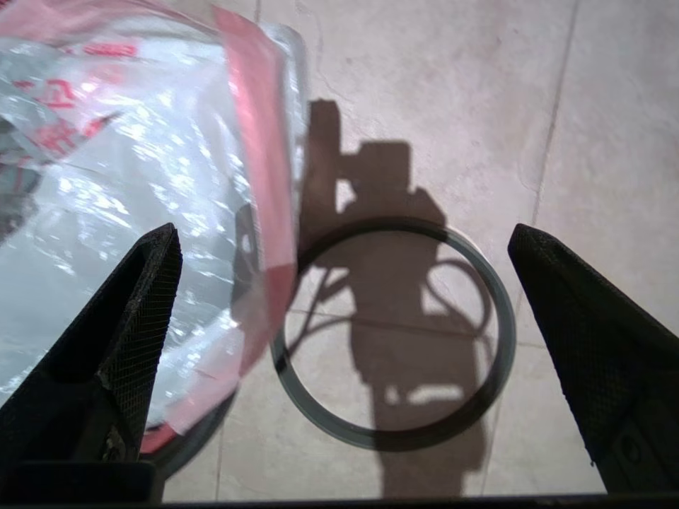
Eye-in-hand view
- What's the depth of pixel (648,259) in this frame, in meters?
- Close to 0.468 meters.
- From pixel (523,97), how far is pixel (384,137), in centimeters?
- roughly 13.8 centimeters
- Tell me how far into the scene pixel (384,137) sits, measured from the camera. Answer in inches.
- The camera is 18.3 inches from pixel (384,137).
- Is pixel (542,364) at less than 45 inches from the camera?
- yep
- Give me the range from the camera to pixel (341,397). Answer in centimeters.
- Estimated at 51.8 centimeters.
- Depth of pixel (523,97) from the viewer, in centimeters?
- I'd estimate 45.0 centimeters.
